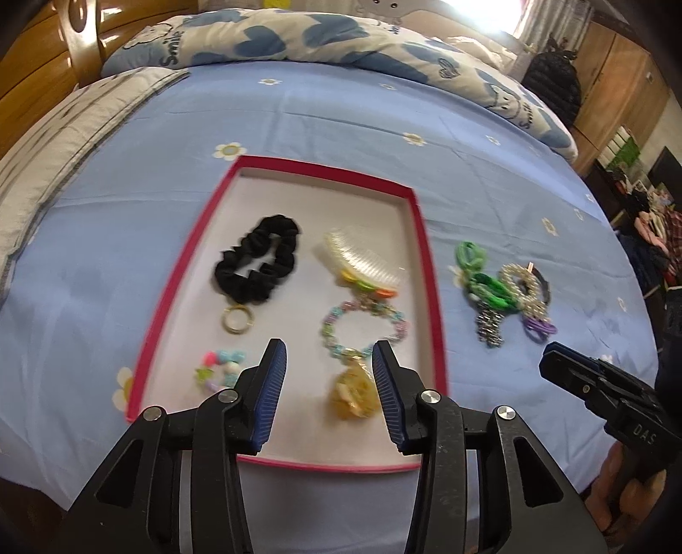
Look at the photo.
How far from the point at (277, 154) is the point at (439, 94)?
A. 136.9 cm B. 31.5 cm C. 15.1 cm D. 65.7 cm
D. 65.7 cm
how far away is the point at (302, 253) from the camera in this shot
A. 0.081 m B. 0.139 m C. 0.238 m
C. 0.238 m
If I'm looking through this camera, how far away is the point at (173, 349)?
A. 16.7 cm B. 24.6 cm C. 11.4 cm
A. 16.7 cm
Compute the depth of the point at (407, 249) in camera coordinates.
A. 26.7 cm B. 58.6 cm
A. 26.7 cm
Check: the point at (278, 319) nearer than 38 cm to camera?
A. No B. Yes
B. Yes
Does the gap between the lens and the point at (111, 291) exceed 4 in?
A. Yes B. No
A. Yes
